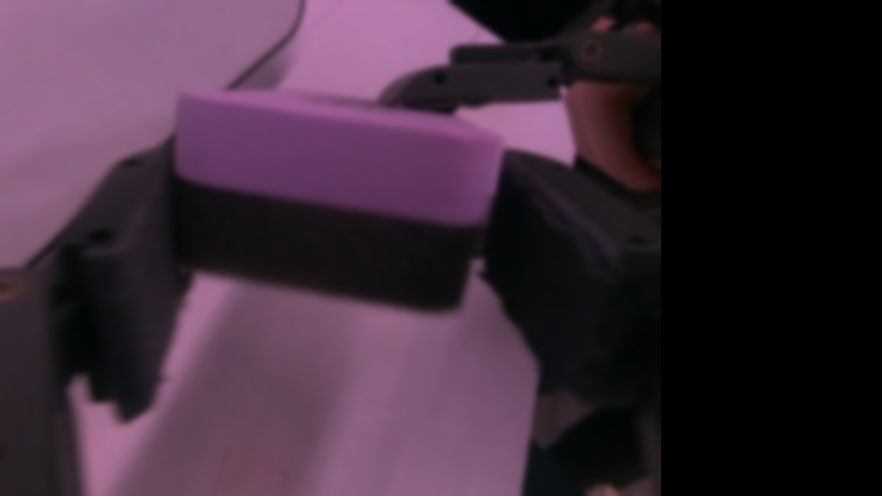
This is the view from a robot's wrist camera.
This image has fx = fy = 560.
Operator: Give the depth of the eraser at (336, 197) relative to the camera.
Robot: Looks like 3.8 inches.
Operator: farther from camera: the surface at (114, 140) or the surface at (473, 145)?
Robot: The more distant is the surface at (114, 140).
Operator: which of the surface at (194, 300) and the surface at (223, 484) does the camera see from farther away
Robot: I think the surface at (194, 300).
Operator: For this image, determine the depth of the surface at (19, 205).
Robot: That's 6.0 inches.
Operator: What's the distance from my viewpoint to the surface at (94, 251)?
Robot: The camera is 3.0 inches from the surface at (94, 251).
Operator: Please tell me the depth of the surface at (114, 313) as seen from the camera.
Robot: It's about 3.1 inches away.
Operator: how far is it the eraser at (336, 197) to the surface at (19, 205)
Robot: I get 4.1 inches.
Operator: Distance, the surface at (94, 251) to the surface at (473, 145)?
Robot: About 2.4 inches.
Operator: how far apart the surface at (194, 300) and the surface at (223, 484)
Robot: ~2.6 inches
